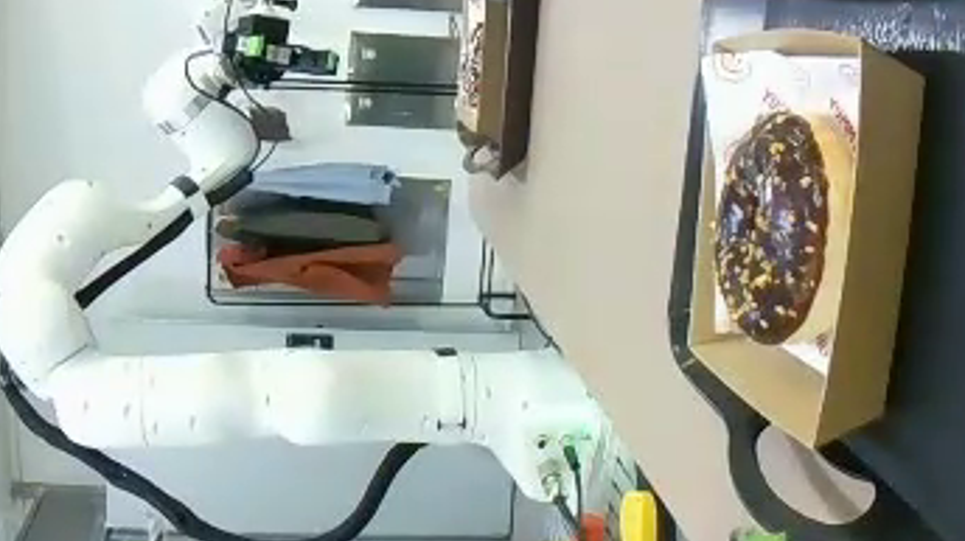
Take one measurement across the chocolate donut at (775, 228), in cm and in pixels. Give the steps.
Physical span ~ 8.7 cm
Edges: (765, 343), (794, 115)
Span in pixels = sqrt((794 - 765)**2 + (343 - 115)**2) = 230 px
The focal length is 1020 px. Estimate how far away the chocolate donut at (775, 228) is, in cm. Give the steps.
Depth = focal length * physical span / span in pixels = 1020 * 8.7 / 230 = 38.6 cm
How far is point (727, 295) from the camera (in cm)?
40.1
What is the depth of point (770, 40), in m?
0.377
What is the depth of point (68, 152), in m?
4.364
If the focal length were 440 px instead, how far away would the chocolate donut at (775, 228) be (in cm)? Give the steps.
Depth = focal length * physical span / span in pixels = 440 * 8.7 / 230 = 16.6 cm
